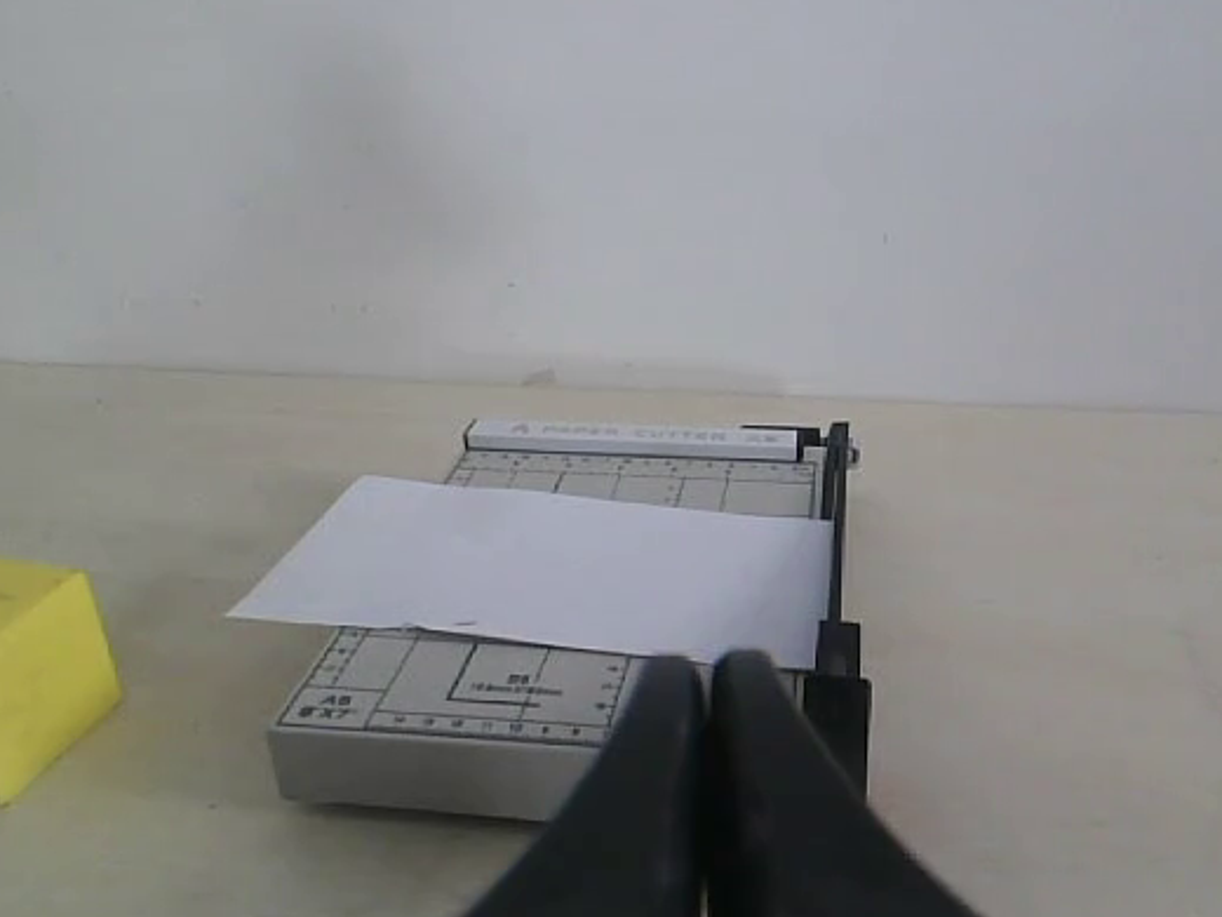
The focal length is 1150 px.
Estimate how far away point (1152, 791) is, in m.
0.407
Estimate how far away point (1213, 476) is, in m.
0.607
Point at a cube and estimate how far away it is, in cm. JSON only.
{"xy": [38, 664], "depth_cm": 42.2}
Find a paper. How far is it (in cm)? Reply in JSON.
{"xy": [529, 567], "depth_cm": 47.6}
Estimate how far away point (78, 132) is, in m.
0.707
